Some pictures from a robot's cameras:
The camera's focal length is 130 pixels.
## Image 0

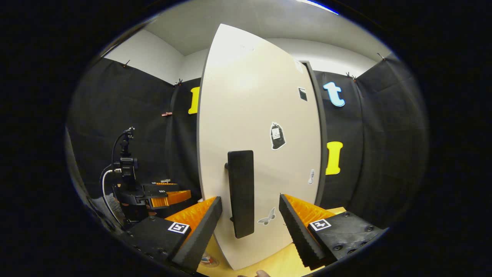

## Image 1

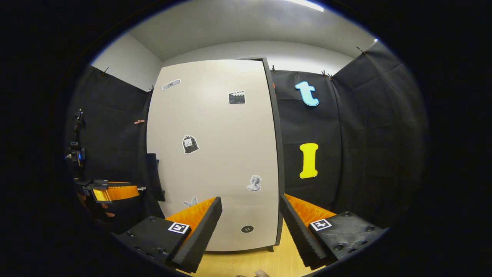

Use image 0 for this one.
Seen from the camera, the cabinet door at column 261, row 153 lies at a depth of 18 cm.
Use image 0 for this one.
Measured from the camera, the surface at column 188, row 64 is 119 cm away.
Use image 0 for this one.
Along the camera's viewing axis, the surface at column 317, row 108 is 33 cm out.
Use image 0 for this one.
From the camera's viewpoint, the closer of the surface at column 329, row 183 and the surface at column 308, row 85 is the surface at column 308, row 85.
